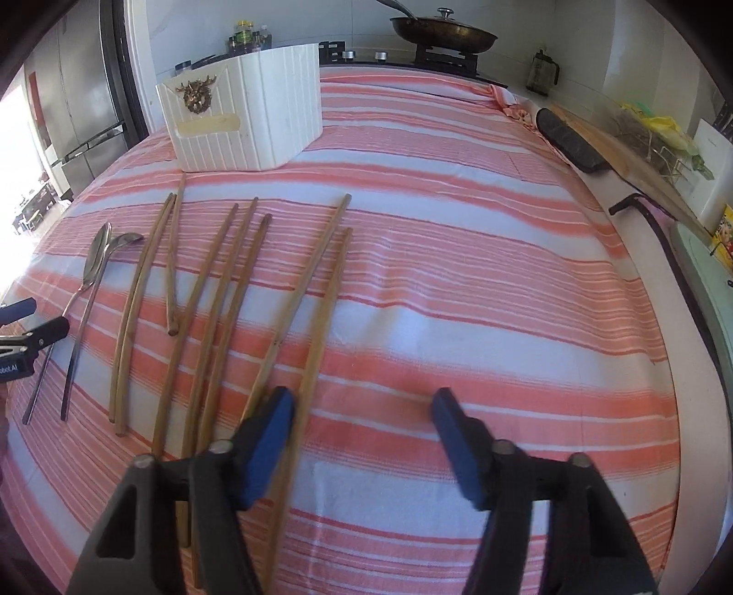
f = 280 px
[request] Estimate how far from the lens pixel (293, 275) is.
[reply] 16.3cm
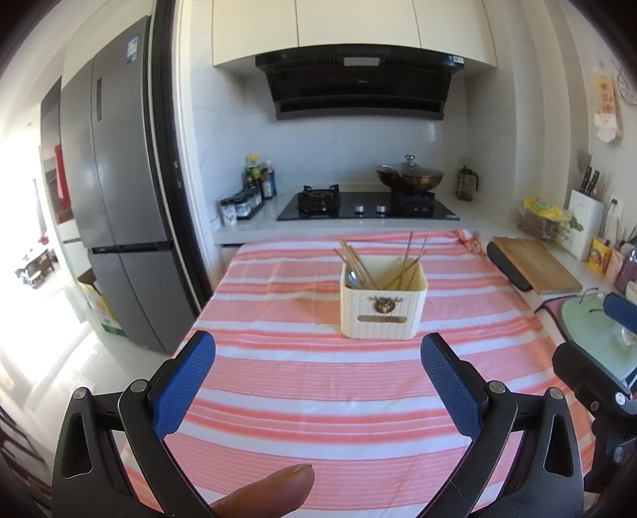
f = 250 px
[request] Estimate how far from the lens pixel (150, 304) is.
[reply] 110.8cm
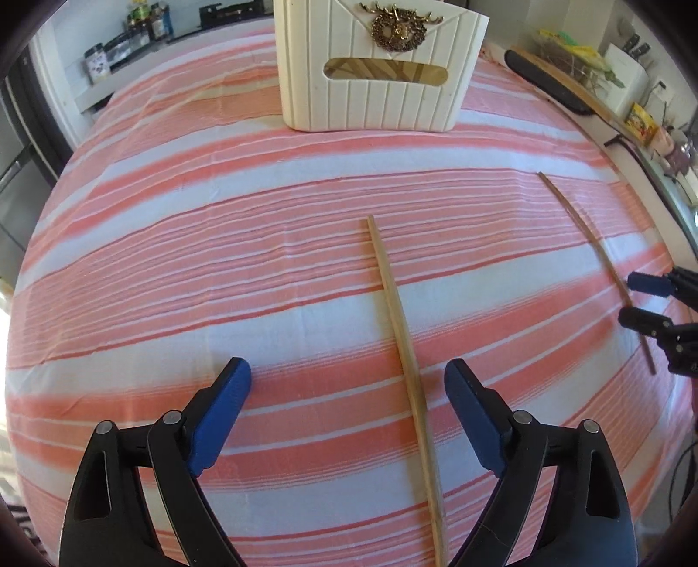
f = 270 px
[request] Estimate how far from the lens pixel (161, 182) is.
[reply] 16.4cm
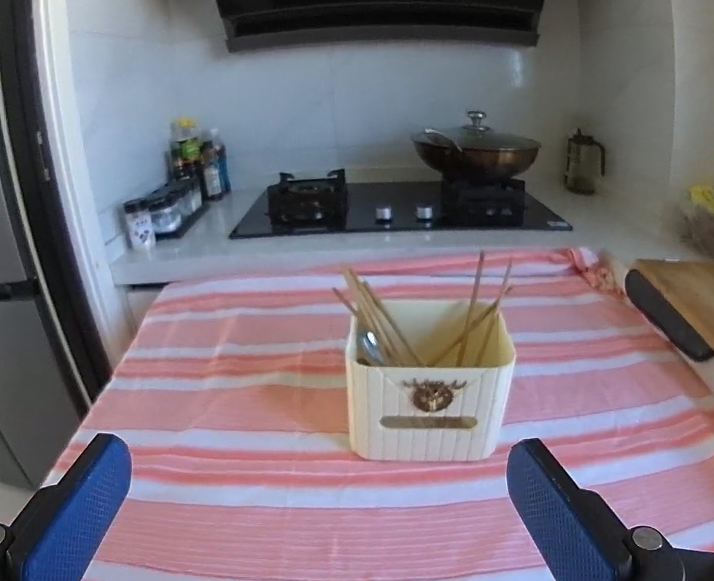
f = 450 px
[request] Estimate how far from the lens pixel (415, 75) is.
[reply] 122.9cm
